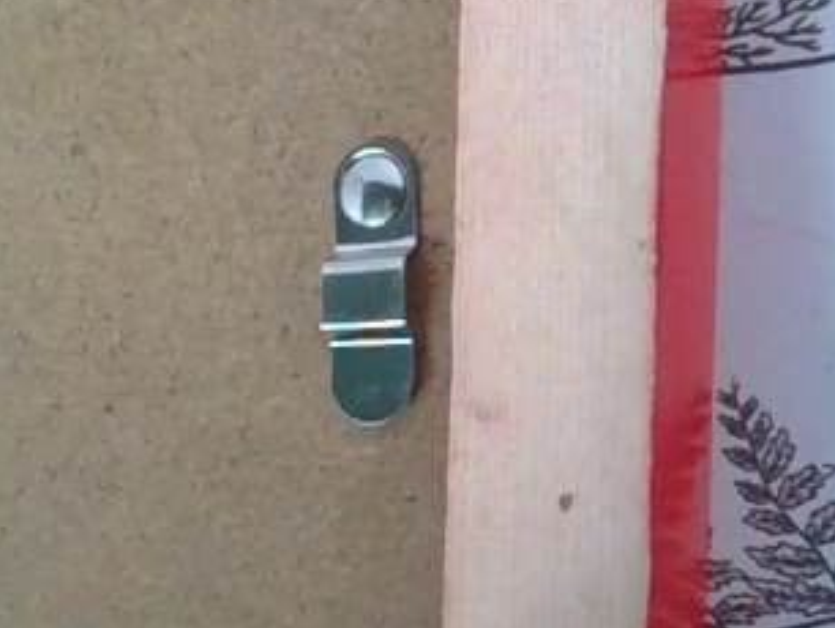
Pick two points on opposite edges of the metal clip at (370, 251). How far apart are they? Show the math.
Physical span ≈ 2.4 cm
Opposite edges: (368, 424), (372, 140)
Span in the image = sqrt((372 - 368)^2 + (424 - 140)^2) = 284 px
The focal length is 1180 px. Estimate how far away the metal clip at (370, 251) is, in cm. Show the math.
Distance = focal length * physical span / span in the image = 1180 * 2.4 / 284 = 10.0 cm
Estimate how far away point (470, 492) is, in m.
0.082
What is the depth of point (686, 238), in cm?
8.8
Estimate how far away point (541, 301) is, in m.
0.082
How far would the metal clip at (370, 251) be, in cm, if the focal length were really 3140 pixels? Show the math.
Distance = focal length * physical span / span in the image = 3140 * 2.4 / 284 = 26.5 cm
